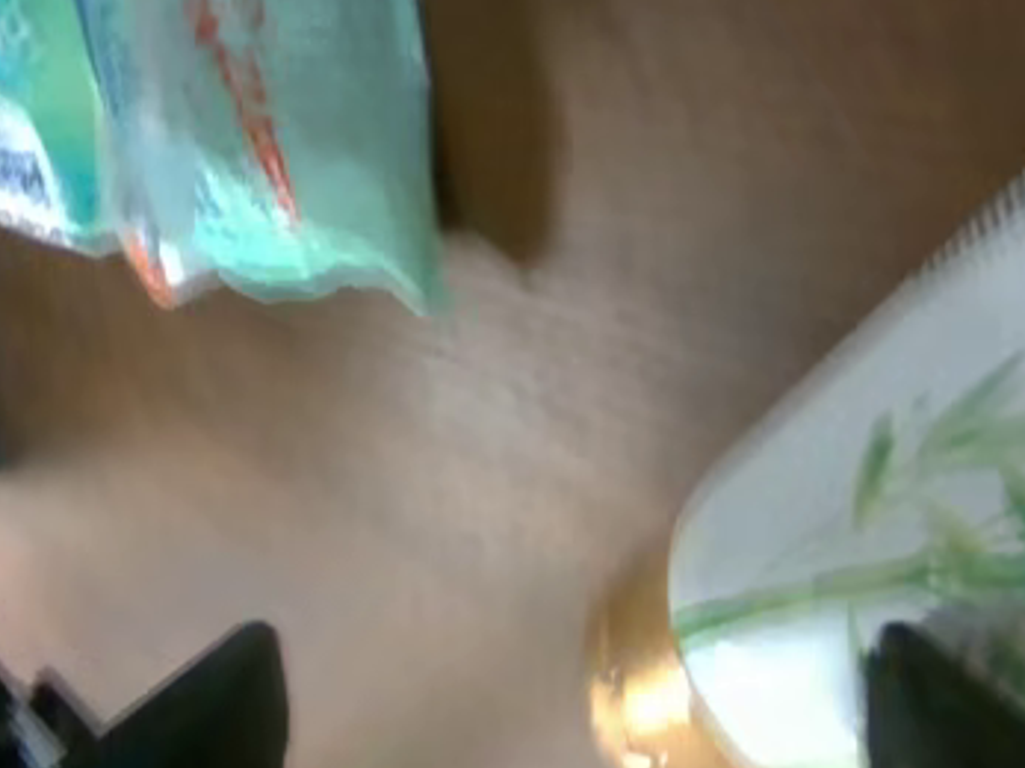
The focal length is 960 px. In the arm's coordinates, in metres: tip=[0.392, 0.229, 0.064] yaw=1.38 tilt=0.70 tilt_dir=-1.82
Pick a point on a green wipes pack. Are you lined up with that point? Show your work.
Green wipes pack: at (19, 134)
Spot straight below the gripper: (873, 419)
Error right in the image ≈ -0.170 m
Error up in the image ≈ 0.028 m
Image right, in the arm's axes = (cos(yaw), sin(yaw)) = (cos(1.38), sin(1.38)) = (0.190, 0.982)
Image up, in the arm's axes = (-sin(yaw), cos(yaw)) = (-0.982, 0.190)
Move = error right × image right + error up × image up = -0.170 × (0.190, 0.982) + 0.028 × (-0.982, 0.190) = (-0.060, -0.162) m
New position = tip + move = (0.392, 0.229) + (-0.060, -0.162) = (0.332, 0.067) m
Distance to move = √((-0.060)² + (-0.162)²) = 0.173 m
Lined up (within 0.02 m)? 0.173 ≥ 0.02, so no
